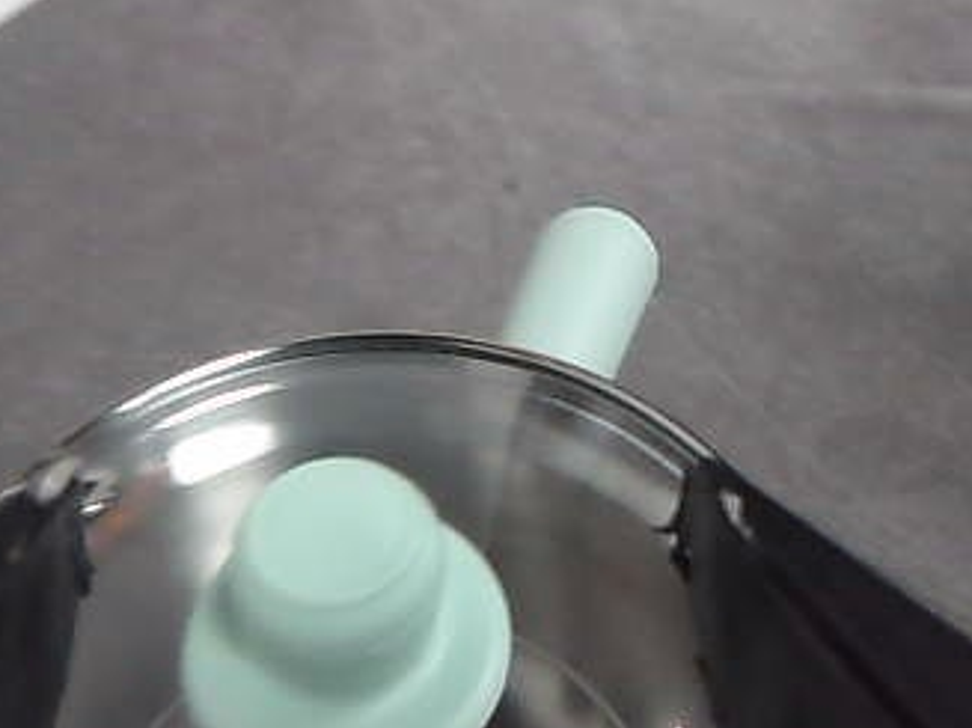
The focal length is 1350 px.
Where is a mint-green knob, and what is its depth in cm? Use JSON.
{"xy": [349, 631], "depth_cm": 18.7}
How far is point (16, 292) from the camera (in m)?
0.51
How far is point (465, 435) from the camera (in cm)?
27.5
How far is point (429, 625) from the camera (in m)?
0.20
